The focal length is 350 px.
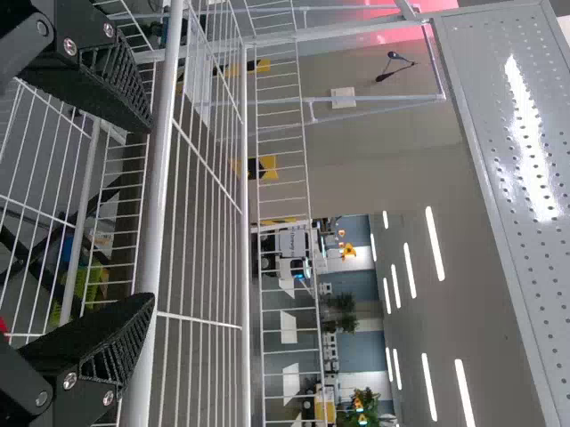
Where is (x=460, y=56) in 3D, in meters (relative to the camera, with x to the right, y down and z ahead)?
(0.284, -0.259, 0.579)

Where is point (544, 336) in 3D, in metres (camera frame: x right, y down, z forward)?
(0.308, 0.152, 0.418)

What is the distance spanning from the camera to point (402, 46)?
1871 millimetres

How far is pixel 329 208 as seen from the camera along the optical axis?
2.208 m

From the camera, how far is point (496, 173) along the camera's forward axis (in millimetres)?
500

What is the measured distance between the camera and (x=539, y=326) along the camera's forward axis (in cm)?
42.3

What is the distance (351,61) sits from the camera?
73.76 inches

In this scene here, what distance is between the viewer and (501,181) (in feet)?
1.637

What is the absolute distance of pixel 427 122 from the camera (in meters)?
1.660

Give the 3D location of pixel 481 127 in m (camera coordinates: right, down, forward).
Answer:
(0.292, -0.128, 0.529)

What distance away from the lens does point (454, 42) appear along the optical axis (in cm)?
59.0

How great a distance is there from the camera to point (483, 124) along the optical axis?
531mm
